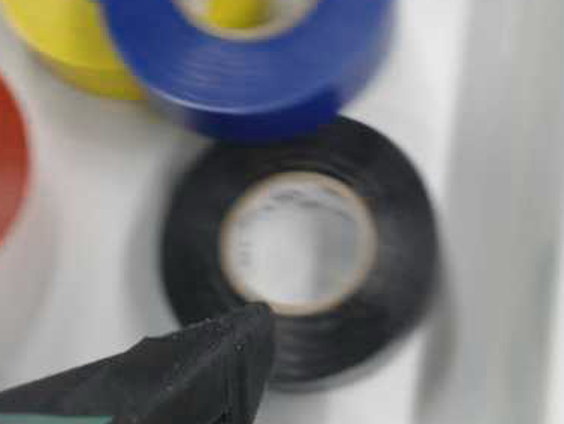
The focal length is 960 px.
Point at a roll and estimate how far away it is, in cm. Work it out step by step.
Pixel: (257, 74)
Edges: (112, 36), (387, 36)
Span in pixels = 387 − 112 = 275 px
Physical span ≈ 6.7 cm
Depth = focal length × physical span ÷ span in pixels = 960 × 6.7 ÷ 275 = 23.4 cm
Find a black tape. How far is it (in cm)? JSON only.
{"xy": [325, 342], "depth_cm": 23.0}
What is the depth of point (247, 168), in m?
0.242
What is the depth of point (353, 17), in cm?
23.1
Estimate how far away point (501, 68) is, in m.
0.266
